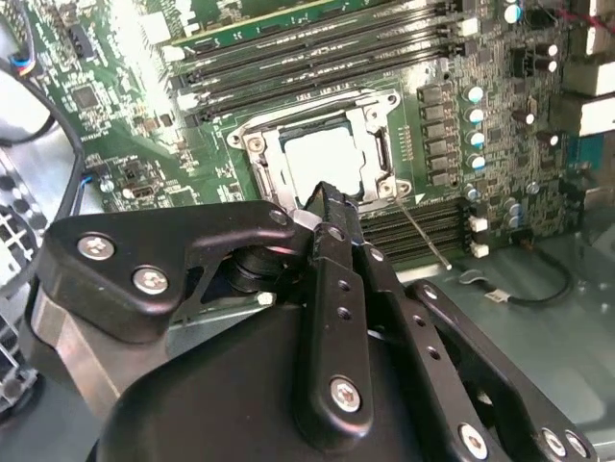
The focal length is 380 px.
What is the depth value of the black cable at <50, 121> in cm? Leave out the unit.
22.2

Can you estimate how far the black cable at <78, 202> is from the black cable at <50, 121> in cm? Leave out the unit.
5.7

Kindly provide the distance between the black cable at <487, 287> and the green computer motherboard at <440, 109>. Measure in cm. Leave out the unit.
11.5

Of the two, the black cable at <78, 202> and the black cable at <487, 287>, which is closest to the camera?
black cable at <78, 202>

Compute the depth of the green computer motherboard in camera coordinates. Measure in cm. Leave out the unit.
21.5

